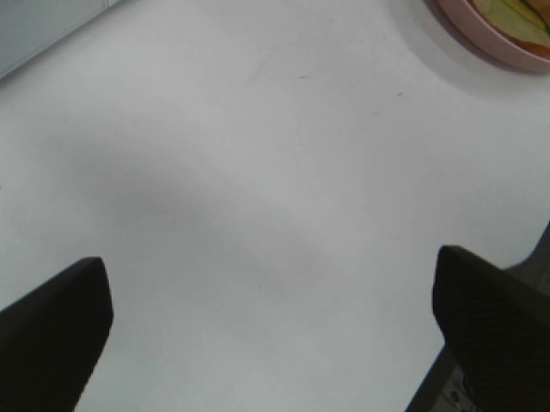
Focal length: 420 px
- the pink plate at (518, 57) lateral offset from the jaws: right: 198 mm
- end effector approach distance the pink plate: 250 mm
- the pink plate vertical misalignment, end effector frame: up: 48 mm
